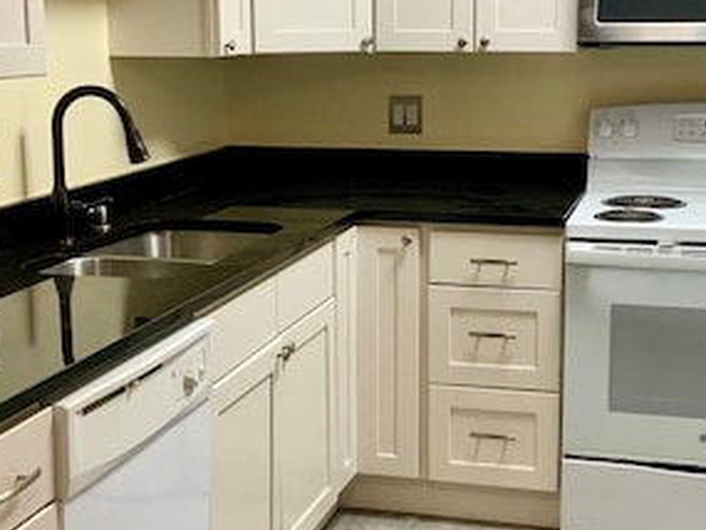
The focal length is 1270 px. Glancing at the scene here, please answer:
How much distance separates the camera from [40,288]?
2467 mm

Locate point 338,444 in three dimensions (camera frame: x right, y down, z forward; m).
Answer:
(-0.04, 0.48, 3.42)

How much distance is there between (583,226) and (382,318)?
2.05 ft

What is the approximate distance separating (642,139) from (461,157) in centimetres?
57

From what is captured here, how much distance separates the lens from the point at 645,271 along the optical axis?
326 centimetres

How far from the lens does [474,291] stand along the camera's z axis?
346 centimetres

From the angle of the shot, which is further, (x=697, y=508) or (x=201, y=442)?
(x=697, y=508)

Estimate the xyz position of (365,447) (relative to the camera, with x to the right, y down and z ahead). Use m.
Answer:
(0.04, 0.52, 3.63)

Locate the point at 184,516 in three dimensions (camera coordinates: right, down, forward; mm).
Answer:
(-313, 468, 2387)

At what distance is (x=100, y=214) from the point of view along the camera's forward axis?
120 inches

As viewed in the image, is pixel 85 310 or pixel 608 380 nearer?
pixel 85 310

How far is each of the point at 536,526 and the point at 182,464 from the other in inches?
59.7

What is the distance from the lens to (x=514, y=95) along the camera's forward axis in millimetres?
3917

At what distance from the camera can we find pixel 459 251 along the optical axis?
344cm

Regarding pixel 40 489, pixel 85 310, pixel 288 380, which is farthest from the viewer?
pixel 288 380

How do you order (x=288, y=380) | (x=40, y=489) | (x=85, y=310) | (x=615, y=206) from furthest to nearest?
(x=615, y=206)
(x=288, y=380)
(x=85, y=310)
(x=40, y=489)

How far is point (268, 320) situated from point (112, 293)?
1.67 feet

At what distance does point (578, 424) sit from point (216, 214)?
1.12 m

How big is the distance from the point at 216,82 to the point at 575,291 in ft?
4.71

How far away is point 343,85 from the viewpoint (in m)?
4.07

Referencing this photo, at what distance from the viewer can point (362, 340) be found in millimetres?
3554

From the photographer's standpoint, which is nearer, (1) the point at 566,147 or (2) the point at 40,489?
(2) the point at 40,489

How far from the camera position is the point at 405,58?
157 inches
